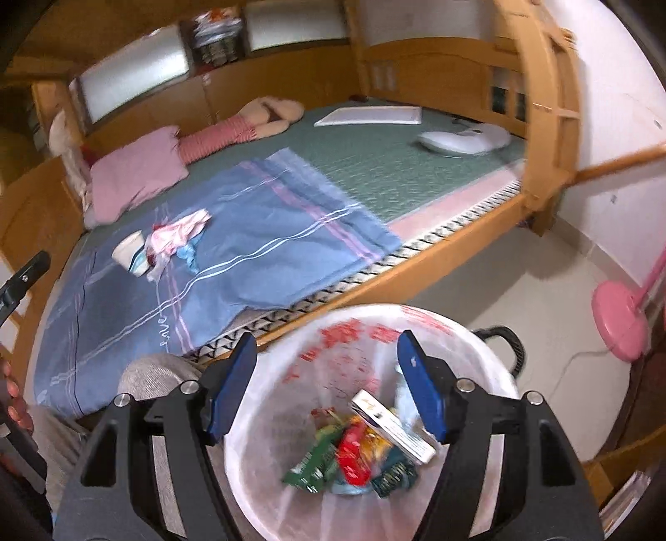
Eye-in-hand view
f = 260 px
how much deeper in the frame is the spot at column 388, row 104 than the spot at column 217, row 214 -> Looks like 74.3 centimetres.
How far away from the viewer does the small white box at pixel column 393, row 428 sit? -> Roughly 25.5 centimetres from the viewpoint.
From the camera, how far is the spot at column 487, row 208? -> About 50.6 centimetres from the camera.
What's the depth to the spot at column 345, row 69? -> About 142.4 centimetres.
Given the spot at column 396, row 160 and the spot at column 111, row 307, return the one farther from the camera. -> Looks like the spot at column 396, row 160.
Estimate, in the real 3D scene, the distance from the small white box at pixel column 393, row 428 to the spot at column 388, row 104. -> That's roughly 165.6 centimetres.
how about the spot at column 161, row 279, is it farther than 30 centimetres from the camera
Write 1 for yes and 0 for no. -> 1
